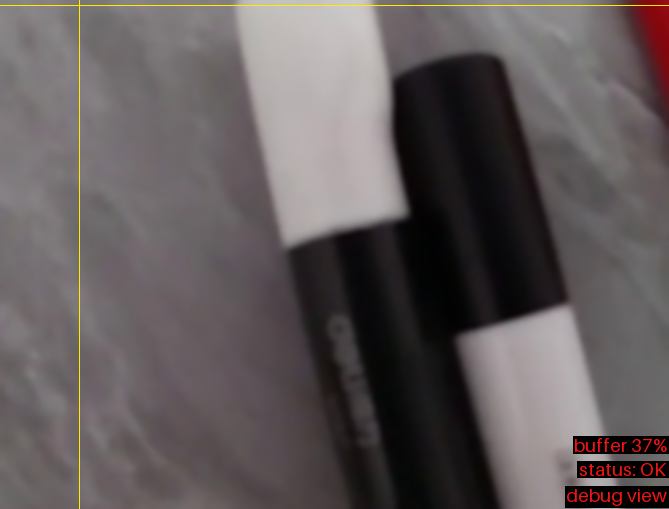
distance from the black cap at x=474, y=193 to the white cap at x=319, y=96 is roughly 2.1 centimetres
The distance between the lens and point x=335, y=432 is 9.0 centimetres.
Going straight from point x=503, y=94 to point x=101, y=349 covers 5.7 centimetres.
